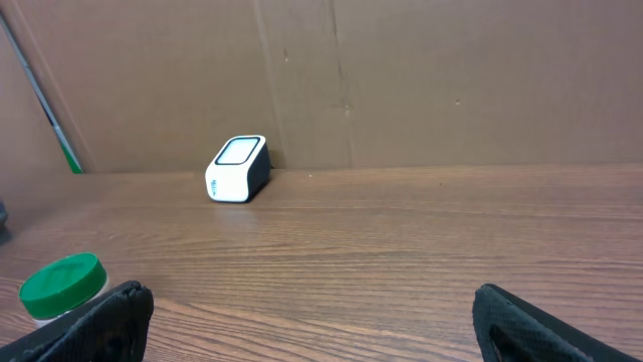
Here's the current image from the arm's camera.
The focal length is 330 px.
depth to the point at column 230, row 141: 651 mm
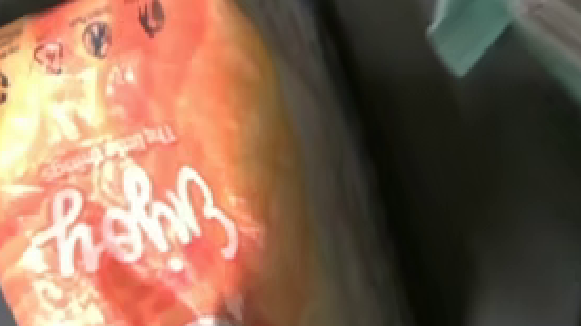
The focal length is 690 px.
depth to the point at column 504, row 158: 100 mm
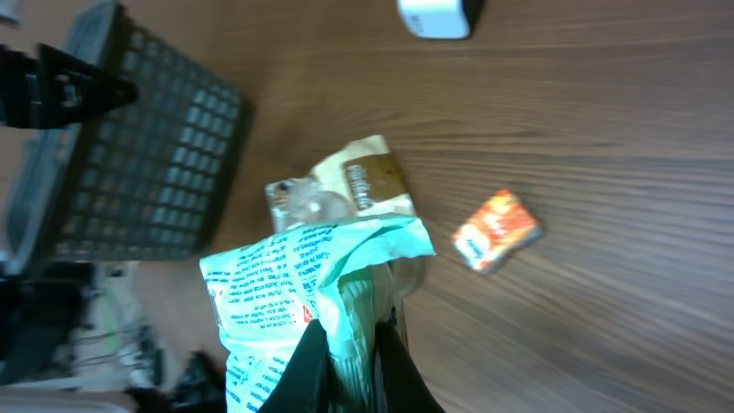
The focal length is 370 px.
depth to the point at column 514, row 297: 365 mm
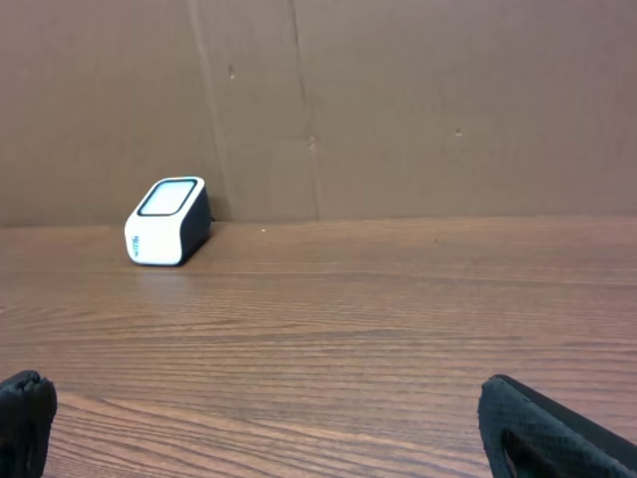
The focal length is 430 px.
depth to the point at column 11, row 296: 548 mm
